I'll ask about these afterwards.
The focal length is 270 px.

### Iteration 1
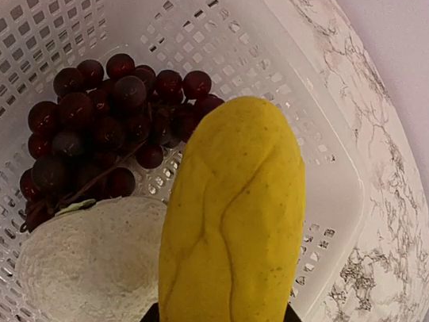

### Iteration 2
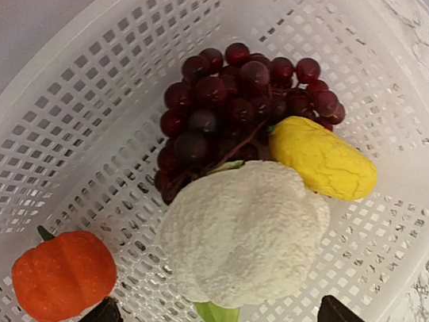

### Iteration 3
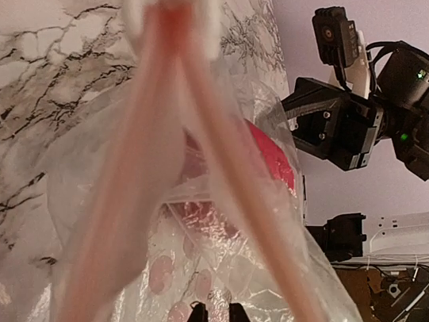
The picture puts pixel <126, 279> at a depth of 126 mm.
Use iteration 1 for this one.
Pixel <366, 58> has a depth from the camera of 377 mm.
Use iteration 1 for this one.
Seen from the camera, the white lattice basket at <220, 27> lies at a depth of 155 mm.
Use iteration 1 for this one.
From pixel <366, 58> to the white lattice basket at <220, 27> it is 346 mm.
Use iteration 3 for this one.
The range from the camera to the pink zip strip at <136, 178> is 140 mm.
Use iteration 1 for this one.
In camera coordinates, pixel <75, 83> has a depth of 142 mm.
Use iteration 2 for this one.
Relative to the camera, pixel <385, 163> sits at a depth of 209 mm.
